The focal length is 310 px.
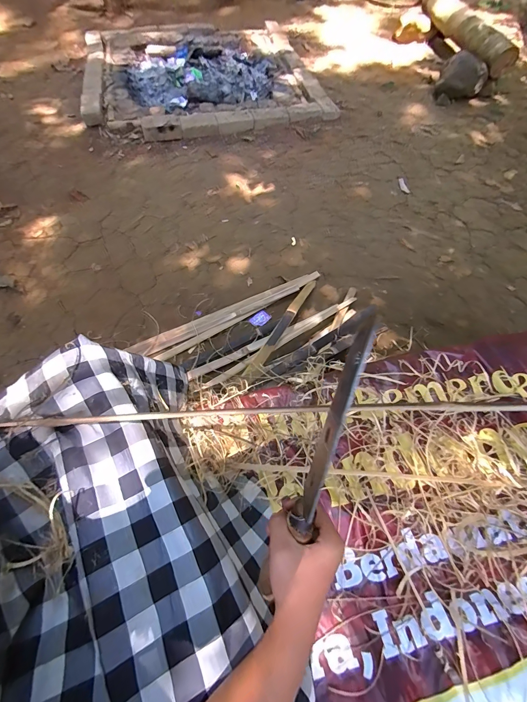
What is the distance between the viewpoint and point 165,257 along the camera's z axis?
1.383m

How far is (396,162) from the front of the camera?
1738 mm

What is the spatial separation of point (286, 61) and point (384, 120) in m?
0.846

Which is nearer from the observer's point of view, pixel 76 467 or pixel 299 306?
pixel 76 467

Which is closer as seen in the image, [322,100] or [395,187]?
[395,187]

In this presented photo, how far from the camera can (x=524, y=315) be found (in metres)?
1.334

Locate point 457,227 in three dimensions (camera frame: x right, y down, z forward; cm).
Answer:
(94.1, -59.9, 152.3)

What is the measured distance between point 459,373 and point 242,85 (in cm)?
230.3

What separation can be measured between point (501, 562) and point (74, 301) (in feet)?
4.911

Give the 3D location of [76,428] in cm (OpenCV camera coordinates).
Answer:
(-25.1, 10.4, 40.0)

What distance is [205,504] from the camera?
466 millimetres

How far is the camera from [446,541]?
0.533 meters

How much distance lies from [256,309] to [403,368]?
686 mm

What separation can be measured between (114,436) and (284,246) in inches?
48.25

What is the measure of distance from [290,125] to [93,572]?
84.58 inches

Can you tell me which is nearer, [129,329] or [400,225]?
[129,329]

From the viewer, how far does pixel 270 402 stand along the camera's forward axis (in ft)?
2.137

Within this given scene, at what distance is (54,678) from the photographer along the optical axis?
11.99 inches

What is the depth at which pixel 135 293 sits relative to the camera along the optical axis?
1.301 meters

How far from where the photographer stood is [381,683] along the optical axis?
1.466ft

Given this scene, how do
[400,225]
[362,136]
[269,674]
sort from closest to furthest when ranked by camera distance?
[269,674], [400,225], [362,136]

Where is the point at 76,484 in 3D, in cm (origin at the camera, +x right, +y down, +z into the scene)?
(-22.9, 16.4, 36.4)

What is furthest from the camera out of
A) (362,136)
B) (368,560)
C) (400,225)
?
(362,136)
